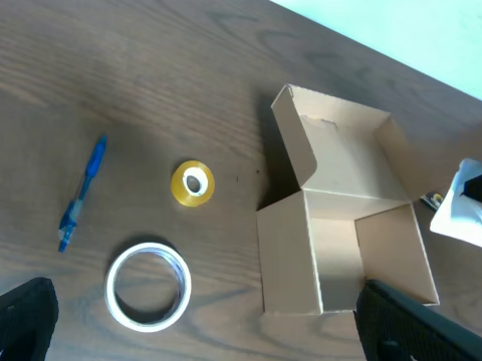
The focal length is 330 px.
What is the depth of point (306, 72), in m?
0.599
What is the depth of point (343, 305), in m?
0.462
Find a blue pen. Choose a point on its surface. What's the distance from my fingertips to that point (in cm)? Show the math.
Where the fingertips would meet: pixel (200, 296), depth ≈ 9.5 cm
Blue pen: pixel (68, 220), depth ≈ 34.6 cm
Forward = object depth − fingertip depth = 34.6 − 9.5 = 25.1 cm
Right of the fingertips ≈ -14.3 cm
Down from the fingertips ≈ 0.8 cm
Total distance = √(forward² + right² + down²) = √(25.1² + (-14.3)² + 0.8²) = 28.9 cm
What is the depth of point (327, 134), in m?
0.457
